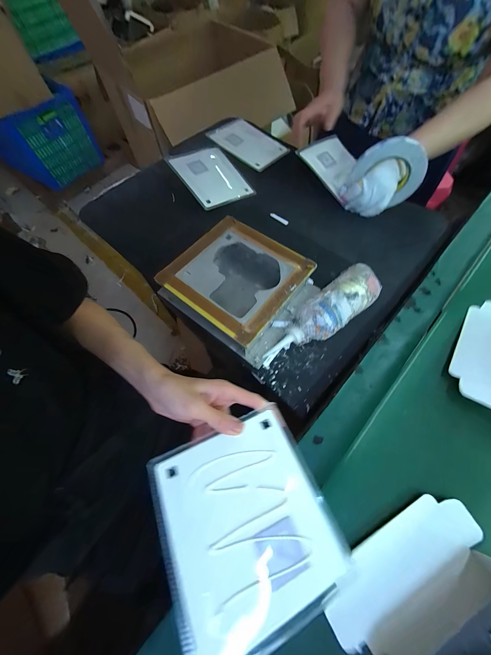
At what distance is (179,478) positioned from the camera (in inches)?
9.69

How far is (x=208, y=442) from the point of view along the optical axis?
0.877 ft

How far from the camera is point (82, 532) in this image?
0.351m

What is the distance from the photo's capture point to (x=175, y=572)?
0.204m

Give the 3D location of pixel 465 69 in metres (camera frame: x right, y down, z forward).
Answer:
(0.420, -0.492, 0.441)

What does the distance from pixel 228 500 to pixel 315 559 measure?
9.4 centimetres

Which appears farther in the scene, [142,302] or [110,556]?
[142,302]

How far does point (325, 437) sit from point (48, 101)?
193.2 centimetres

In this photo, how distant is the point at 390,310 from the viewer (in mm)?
427

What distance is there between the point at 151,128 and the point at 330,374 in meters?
0.857

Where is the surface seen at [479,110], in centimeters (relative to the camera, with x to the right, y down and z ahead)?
(40.6, -37.6, 40.1)

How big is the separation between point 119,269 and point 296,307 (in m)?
1.299

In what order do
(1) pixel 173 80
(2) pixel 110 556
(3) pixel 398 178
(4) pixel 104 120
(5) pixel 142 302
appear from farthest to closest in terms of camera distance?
(4) pixel 104 120 > (5) pixel 142 302 > (1) pixel 173 80 > (3) pixel 398 178 > (2) pixel 110 556

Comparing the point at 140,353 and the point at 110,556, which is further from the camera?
the point at 110,556

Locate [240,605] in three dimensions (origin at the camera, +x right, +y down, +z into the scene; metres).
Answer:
(-0.004, 0.237, 0.197)

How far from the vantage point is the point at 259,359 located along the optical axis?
1.297 feet

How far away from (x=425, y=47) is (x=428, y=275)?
0.424m

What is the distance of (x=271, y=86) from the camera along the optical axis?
85.1cm

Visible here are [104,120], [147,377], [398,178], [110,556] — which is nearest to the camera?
[147,377]

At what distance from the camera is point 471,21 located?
37.6cm

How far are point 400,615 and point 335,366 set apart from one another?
0.940 feet

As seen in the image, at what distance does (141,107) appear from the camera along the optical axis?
25.86 inches

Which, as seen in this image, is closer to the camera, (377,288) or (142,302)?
(377,288)
